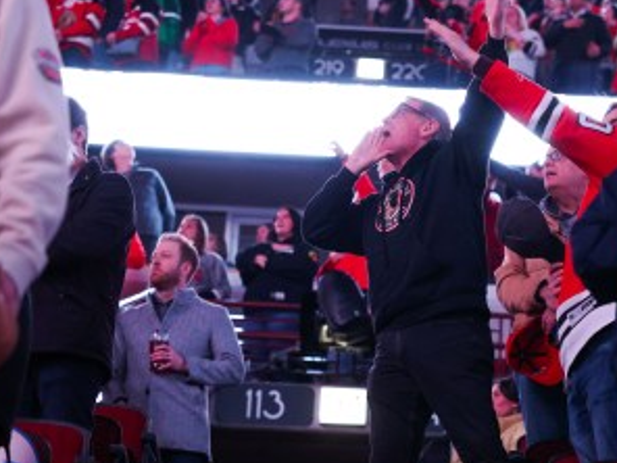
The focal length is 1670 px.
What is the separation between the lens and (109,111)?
1504cm

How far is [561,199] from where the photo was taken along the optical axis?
499 centimetres

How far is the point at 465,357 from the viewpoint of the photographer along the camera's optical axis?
4.88 meters

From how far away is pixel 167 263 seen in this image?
657 cm

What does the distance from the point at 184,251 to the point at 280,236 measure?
160 inches

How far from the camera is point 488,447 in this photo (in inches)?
191

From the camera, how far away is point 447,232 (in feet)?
16.5

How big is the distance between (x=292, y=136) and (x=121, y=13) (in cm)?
195

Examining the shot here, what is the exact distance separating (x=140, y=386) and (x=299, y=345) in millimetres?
3411

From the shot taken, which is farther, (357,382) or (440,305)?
(357,382)

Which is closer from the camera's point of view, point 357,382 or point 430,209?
point 430,209

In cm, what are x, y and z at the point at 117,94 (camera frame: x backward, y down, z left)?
(-1494, -121, 169)

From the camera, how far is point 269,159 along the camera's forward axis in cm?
1642

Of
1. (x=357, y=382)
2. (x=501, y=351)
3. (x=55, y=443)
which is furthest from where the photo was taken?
(x=501, y=351)

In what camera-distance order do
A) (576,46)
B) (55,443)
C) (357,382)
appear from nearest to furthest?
(55,443)
(357,382)
(576,46)

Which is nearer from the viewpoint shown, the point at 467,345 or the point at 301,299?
the point at 467,345

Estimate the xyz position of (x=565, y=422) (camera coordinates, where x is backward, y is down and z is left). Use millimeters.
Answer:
(-5671, 655, -883)

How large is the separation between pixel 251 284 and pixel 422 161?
216 inches

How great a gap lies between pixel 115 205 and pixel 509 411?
3122 mm

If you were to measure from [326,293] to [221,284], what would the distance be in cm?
296

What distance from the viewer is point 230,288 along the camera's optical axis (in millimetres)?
10504

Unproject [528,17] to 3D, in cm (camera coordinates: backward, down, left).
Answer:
(-1581, -204, -209)

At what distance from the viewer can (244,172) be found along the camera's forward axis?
16636 mm
